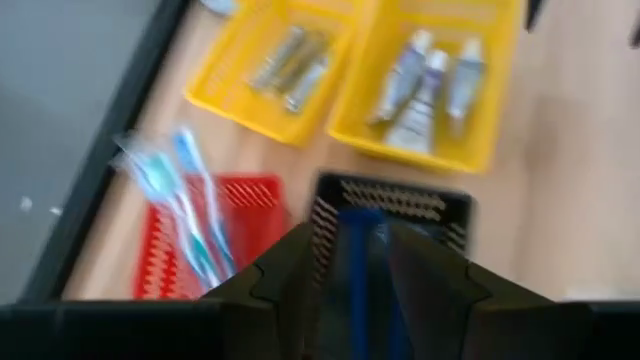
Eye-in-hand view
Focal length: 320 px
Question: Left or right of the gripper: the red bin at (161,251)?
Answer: Pretty sure it's left.

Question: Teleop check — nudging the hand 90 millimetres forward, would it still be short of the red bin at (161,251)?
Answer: Yes.

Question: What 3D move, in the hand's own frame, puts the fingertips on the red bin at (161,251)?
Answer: It's 135 millimetres to the left, 79 millimetres down and 118 millimetres forward in the gripper's frame.

